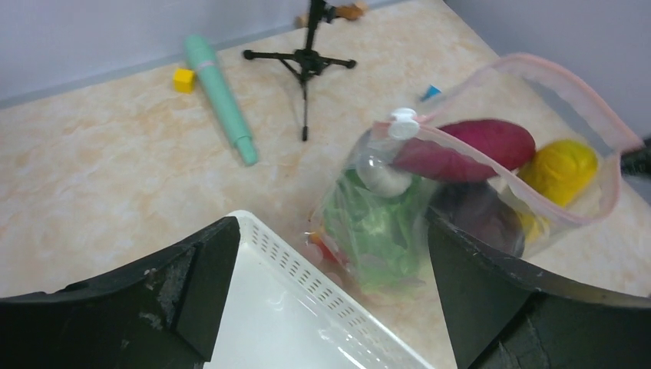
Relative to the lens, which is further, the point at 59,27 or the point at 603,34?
the point at 603,34

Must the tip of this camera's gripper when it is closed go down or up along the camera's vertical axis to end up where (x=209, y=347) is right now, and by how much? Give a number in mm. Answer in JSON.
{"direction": "down", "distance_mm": 38}

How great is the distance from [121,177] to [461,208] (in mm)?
418

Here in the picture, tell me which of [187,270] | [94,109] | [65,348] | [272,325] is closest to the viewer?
[65,348]

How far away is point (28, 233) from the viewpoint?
0.382 m

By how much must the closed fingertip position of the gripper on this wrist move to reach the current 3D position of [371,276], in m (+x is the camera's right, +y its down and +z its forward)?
(0.037, 0.065, 0.158)

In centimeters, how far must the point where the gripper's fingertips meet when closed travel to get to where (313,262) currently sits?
29.5

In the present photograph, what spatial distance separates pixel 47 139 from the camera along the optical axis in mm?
437

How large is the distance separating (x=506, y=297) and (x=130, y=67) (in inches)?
24.28

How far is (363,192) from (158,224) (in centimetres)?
28.3

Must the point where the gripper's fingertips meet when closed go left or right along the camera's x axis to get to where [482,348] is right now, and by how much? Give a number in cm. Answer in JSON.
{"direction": "right", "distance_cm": 4.3}

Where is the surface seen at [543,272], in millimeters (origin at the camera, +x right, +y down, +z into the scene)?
(56, 23, 87)

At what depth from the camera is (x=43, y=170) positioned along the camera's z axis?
0.418 m

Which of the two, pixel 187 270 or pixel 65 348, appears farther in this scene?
pixel 187 270

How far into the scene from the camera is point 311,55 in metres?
0.503

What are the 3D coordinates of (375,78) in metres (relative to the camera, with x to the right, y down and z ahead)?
(0.081, -0.194, 0.608)

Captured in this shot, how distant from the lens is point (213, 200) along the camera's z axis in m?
0.444

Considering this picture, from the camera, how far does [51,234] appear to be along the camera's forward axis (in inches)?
15.20

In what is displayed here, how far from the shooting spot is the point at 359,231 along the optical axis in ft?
0.942

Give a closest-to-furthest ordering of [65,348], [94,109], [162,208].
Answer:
1. [65,348]
2. [162,208]
3. [94,109]

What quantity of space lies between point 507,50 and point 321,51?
454mm

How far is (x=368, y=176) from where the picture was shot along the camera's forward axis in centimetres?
27.0

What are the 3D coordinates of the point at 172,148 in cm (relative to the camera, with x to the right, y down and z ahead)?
(-22.4, -5.1, 46.6)

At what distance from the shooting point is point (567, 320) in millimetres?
60

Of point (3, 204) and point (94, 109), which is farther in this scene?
point (94, 109)

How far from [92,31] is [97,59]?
0.047 m

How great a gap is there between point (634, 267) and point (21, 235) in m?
0.864
